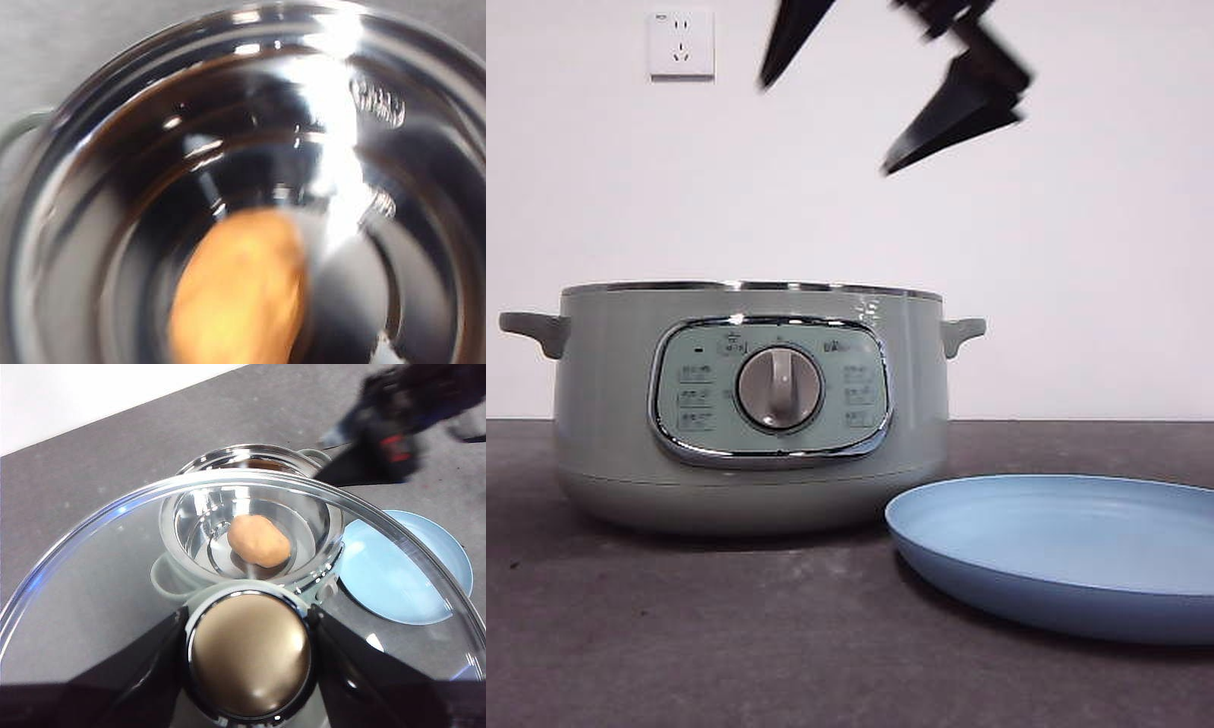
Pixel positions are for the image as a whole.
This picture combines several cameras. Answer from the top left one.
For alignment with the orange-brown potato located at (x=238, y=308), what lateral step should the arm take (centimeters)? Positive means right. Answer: 3.0
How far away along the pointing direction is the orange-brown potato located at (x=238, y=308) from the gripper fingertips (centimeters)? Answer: 11.0
